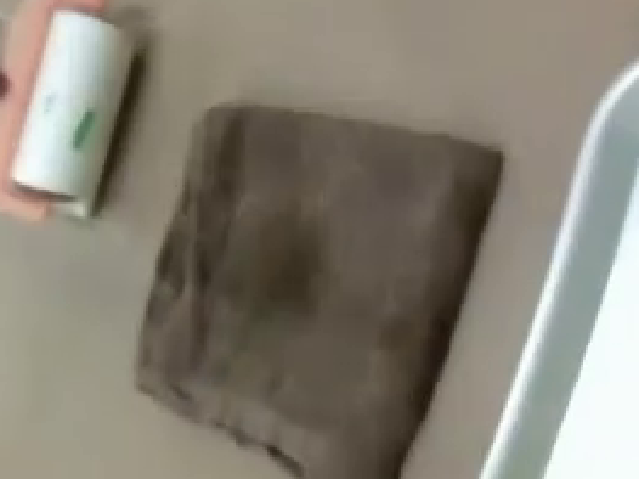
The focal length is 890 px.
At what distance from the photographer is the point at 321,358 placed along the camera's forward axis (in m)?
0.384

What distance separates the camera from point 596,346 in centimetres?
33.0

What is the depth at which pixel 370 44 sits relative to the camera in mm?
416

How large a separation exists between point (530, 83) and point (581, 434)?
0.468 feet

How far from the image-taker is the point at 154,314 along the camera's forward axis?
446 mm

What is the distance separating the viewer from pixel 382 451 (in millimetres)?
360

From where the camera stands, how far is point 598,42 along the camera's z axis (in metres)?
0.351

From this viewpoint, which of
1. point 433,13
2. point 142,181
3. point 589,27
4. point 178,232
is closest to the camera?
point 589,27

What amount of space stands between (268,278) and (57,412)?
175 mm

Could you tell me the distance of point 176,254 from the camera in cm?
44.2

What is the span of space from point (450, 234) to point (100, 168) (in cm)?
22.3

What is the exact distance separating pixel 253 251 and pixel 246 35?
0.122 meters

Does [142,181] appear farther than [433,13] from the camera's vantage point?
Yes

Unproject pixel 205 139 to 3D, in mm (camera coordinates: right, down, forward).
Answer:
(-56, -50, 436)

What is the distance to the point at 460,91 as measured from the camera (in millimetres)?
385

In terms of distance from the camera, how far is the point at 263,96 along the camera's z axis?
1.469 feet

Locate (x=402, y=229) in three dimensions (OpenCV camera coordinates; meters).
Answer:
(0.035, -0.004, 0.375)

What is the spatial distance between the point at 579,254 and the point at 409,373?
0.087m

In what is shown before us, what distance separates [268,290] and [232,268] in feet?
0.083

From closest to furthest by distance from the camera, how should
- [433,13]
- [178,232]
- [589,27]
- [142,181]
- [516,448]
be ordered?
[516,448] < [589,27] < [433,13] < [178,232] < [142,181]

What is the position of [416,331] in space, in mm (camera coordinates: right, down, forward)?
(40, 37, 362)

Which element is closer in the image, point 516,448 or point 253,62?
point 516,448

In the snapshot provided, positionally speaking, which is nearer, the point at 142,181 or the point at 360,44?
the point at 360,44
